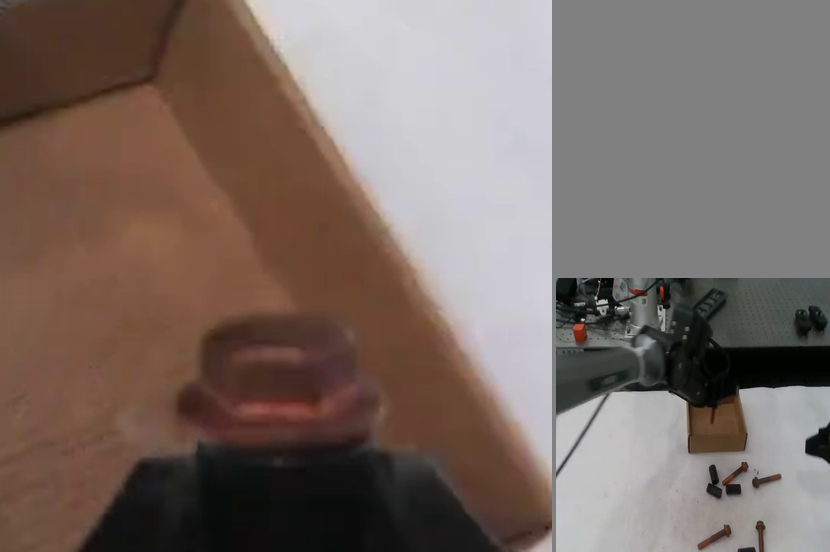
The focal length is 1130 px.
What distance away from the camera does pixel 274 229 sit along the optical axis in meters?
0.33

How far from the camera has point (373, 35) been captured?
0.42 meters

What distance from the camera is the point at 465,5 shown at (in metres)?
0.45

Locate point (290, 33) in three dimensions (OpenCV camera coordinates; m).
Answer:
(0.005, -0.088, 0.408)

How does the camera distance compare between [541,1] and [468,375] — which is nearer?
[468,375]

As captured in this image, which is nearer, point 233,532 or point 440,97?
point 233,532

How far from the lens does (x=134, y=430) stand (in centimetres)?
30.6

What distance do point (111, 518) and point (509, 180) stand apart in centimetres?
32.0

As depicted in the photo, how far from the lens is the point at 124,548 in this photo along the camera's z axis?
96mm

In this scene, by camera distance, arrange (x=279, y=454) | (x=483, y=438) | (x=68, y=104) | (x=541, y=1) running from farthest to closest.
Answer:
(x=541, y=1), (x=68, y=104), (x=483, y=438), (x=279, y=454)

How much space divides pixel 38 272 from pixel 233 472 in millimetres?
225

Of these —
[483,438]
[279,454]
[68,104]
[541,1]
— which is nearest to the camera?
[279,454]

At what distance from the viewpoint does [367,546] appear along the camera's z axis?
0.11m

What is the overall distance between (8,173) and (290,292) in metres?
0.09

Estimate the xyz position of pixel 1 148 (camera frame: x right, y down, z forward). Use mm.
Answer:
(-82, -38, 338)

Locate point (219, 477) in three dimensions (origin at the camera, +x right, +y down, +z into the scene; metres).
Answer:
(-0.005, 0.019, 0.108)

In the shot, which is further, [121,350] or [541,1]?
[541,1]

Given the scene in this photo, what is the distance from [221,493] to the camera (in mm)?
108

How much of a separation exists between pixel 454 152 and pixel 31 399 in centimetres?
17.9

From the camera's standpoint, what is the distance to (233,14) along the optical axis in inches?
12.27

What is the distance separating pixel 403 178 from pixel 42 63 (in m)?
0.13

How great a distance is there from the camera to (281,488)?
0.350 feet

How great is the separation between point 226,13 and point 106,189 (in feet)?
0.22
